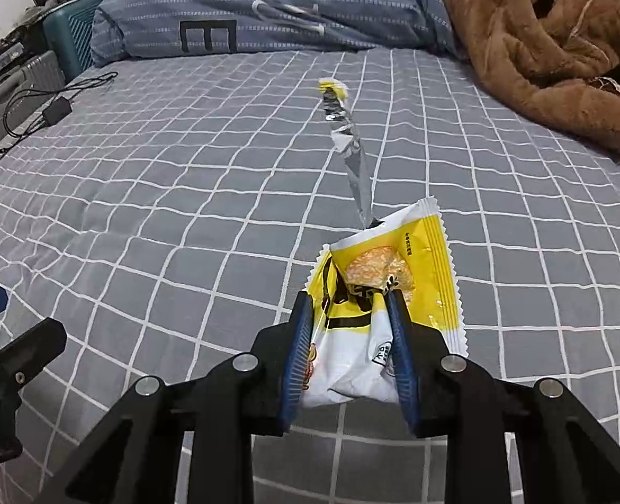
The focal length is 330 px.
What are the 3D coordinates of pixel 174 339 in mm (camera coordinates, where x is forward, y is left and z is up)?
(205, 93, -61)

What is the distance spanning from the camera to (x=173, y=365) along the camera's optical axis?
7.63 inches

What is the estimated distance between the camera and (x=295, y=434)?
161 millimetres

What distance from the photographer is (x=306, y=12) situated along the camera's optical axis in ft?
1.729

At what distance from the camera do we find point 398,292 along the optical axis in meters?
0.107

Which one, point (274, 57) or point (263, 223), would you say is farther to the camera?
point (274, 57)

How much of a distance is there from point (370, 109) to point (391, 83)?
10.5 centimetres

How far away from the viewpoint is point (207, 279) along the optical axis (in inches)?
9.14

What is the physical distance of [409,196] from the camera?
0.273 m

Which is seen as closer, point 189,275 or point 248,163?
point 189,275

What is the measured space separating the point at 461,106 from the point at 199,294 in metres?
0.421

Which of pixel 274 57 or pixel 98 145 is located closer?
pixel 98 145

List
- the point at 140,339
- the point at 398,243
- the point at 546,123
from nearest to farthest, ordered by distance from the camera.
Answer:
the point at 398,243 → the point at 140,339 → the point at 546,123

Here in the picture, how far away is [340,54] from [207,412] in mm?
657

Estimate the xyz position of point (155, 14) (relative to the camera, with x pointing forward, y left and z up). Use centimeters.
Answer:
(56.5, 39.9, 54.9)

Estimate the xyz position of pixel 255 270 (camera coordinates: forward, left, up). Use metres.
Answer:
(0.233, 0.039, -0.013)

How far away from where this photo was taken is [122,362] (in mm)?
194

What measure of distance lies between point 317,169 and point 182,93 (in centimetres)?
34.0

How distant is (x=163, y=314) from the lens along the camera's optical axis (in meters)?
0.217

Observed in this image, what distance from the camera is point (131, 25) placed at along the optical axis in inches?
23.26

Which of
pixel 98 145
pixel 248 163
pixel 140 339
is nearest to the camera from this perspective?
pixel 140 339

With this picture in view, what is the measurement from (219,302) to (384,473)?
0.493 feet

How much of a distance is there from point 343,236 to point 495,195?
15.3 cm
